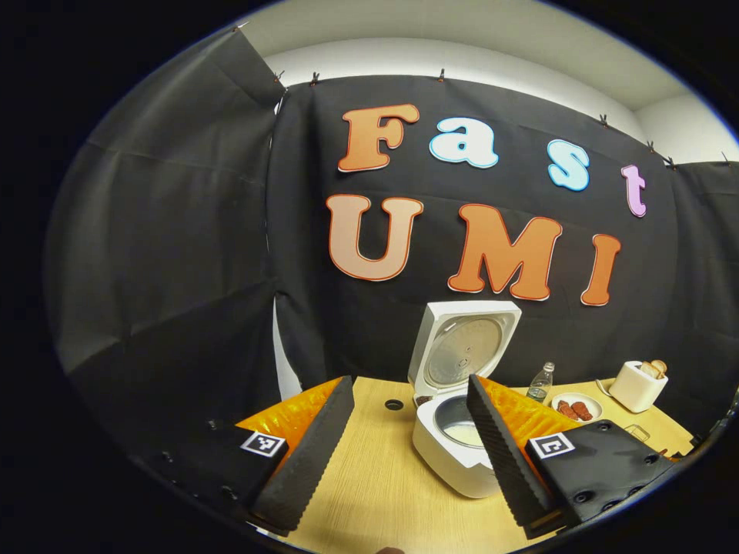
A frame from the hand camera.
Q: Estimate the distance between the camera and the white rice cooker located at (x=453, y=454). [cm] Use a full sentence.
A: The camera is separated from the white rice cooker located at (x=453, y=454) by 27.6 cm.
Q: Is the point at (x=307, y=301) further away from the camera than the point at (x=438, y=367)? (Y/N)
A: Y
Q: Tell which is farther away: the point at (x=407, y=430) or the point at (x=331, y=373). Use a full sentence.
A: Comparing how far the point at (x=407, y=430) and the point at (x=331, y=373) are from the camera, the farther is the point at (x=331, y=373).
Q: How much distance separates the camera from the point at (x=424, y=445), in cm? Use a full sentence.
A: Seen from the camera, the point at (x=424, y=445) lies at a depth of 36.7 cm.
